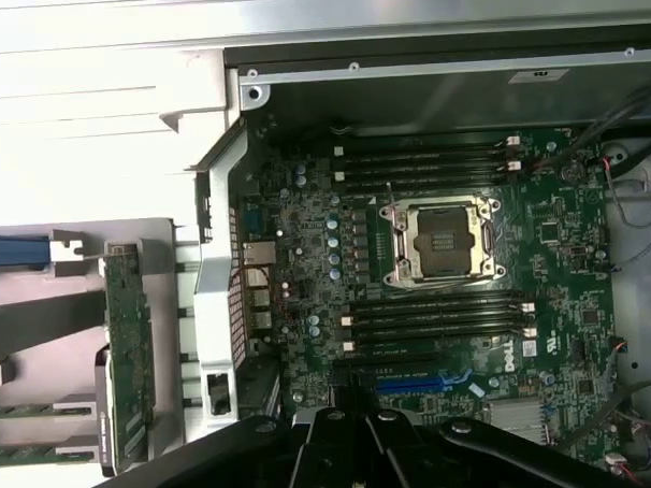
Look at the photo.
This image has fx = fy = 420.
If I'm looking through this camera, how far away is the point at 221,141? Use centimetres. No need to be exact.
21 cm
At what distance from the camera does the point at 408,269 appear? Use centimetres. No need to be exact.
35 cm
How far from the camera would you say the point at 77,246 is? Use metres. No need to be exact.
0.35 m
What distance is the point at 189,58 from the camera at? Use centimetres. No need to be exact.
21 cm
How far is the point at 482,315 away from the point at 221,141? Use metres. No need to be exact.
0.26 m
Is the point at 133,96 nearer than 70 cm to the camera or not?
yes
